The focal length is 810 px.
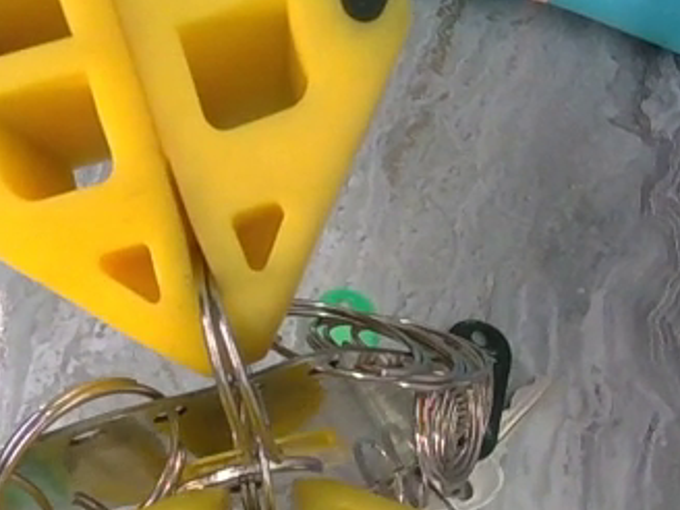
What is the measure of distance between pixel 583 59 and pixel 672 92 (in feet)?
0.116

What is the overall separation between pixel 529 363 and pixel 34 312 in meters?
0.163

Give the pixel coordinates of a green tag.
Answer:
[345, 301]

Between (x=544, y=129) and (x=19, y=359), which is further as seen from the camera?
(x=544, y=129)

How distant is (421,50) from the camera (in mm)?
322

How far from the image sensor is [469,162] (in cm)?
30.1

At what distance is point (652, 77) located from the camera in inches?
12.78

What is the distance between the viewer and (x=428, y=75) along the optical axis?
0.317 metres

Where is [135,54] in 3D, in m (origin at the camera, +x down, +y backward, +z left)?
(-0.018, -0.070, 0.018)

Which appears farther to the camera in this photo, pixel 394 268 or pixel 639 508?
pixel 394 268

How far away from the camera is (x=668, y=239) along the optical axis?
0.293 meters

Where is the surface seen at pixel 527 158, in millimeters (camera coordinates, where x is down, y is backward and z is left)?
(-36, -304, -68)

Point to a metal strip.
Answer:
(110, 444)

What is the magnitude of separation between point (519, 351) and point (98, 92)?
0.721ft

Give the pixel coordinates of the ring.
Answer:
[237,372]

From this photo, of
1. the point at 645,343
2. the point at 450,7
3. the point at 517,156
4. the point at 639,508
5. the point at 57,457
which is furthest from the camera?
the point at 450,7

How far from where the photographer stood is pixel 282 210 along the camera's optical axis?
77mm

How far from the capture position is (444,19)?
330 mm

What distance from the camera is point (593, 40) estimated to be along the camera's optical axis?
33.0 cm

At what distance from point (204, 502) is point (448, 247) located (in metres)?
0.209

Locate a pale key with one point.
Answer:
[506,421]
